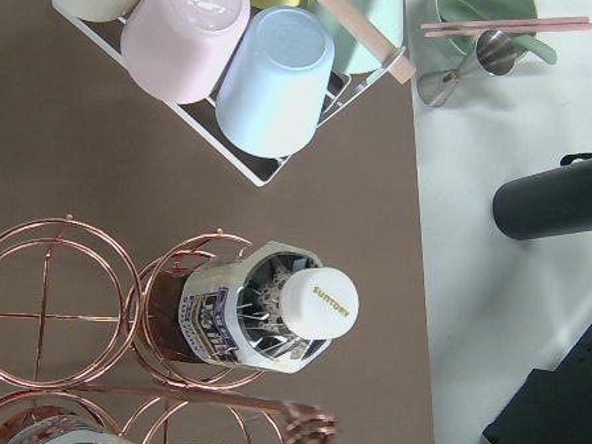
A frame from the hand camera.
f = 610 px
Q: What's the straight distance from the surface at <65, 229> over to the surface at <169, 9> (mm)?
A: Roughly 205 millimeters.
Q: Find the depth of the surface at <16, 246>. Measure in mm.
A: Its depth is about 453 millimeters.
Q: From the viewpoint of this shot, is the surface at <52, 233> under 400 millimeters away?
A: No.
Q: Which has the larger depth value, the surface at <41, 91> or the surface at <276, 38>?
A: Farther: the surface at <41, 91>
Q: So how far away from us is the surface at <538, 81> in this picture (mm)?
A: Roughly 770 millimeters.
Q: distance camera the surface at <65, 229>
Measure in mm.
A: It's roughly 474 millimeters from the lens.
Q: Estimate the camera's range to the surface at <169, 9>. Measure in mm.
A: Roughly 355 millimeters.
